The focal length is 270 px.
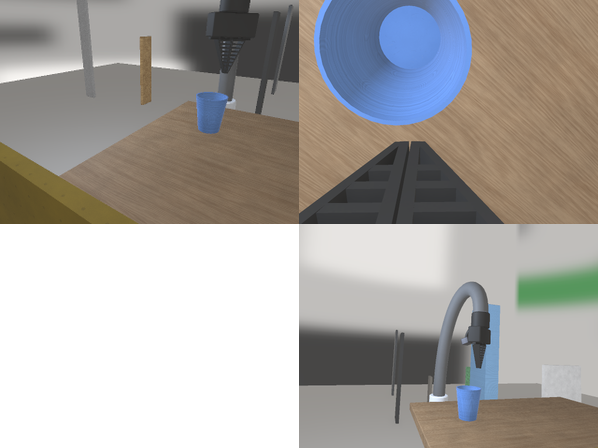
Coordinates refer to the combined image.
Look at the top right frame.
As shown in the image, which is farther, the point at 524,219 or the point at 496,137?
the point at 524,219

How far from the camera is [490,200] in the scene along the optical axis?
0.317 meters

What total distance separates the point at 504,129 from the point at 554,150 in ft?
0.201

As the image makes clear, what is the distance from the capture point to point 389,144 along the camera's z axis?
0.942ft

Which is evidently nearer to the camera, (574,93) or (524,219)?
(574,93)

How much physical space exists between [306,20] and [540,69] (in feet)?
0.742

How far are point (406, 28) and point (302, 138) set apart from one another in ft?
0.533

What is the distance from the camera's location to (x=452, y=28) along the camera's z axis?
0.601ft

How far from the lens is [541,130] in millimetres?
289

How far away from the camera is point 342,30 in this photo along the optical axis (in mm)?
172

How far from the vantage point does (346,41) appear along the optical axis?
182 millimetres

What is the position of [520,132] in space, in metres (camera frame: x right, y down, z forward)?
(0.075, 0.021, 0.289)

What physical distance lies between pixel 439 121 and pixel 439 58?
0.073 m

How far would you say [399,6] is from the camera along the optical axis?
234 mm

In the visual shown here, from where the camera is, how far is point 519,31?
25.4 cm

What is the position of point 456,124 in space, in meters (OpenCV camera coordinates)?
(0.008, 0.013, 0.283)
